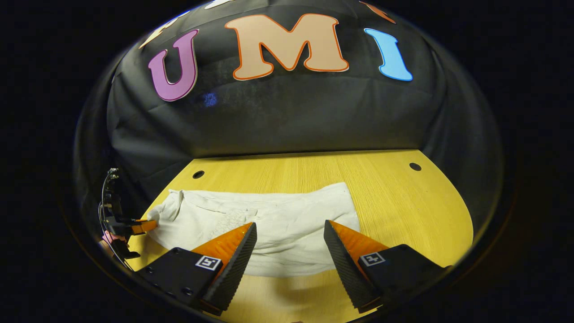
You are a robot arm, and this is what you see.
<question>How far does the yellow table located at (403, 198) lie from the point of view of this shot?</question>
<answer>It's roughly 0.309m from the lens.</answer>
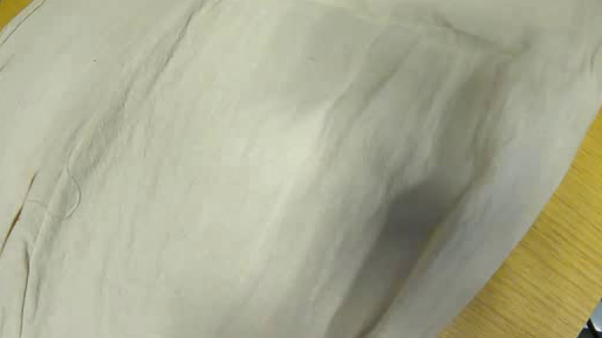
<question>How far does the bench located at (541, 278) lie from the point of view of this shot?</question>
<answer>It's roughly 0.126m from the lens.</answer>
